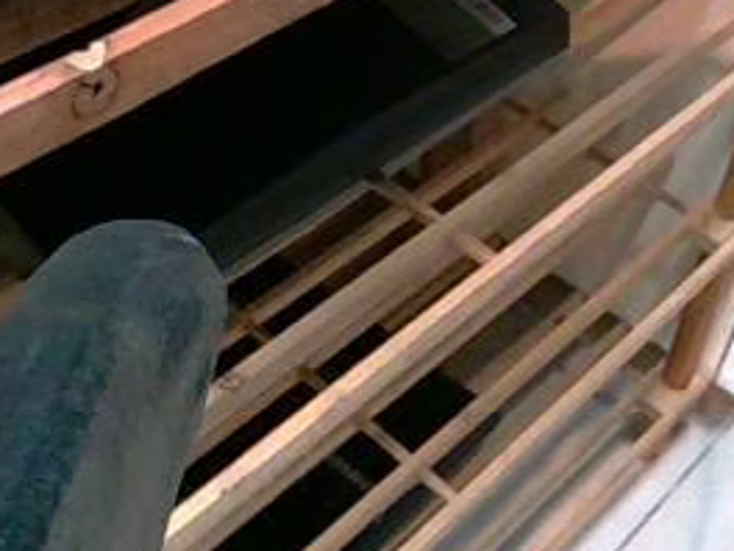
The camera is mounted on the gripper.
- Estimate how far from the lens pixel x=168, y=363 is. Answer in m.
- 0.086 m.
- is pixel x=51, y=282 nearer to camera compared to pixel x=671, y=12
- Yes.
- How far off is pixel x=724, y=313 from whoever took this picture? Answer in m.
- 0.783 m.
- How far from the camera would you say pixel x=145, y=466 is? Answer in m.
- 0.080 m.
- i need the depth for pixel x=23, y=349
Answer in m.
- 0.073 m.
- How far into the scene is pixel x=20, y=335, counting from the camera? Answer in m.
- 0.075 m.
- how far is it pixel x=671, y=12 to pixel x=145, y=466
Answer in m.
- 0.575 m.
